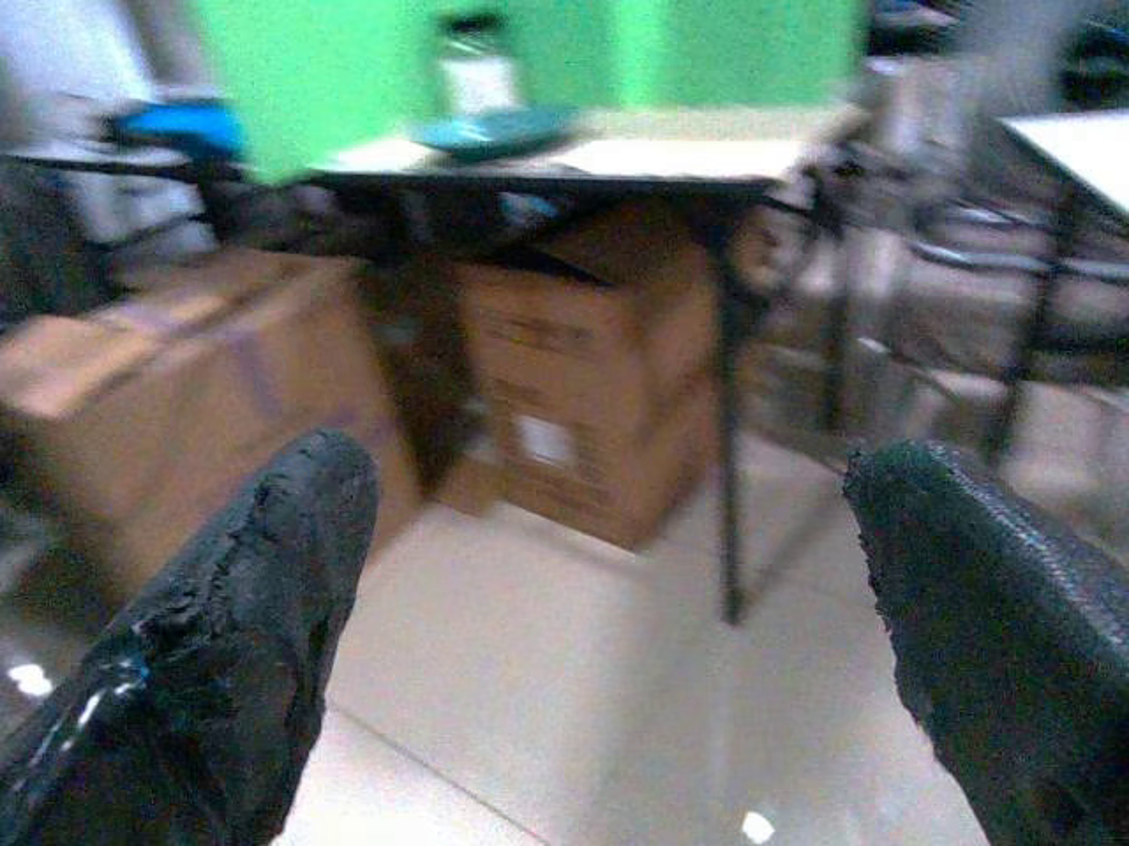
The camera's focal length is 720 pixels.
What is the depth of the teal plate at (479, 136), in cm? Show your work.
Actual span ≈ 18.7 cm
Endpoints: (419, 144), (570, 126)
Apparent span = √((570 − 419)² + (144 − 126)²) = 152 px
Depth = focal length × actual span / apparent span = 720 × 18.7 / 152 = 88.6 cm
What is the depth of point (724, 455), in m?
0.904
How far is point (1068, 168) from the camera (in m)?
0.623
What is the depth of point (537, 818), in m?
0.870
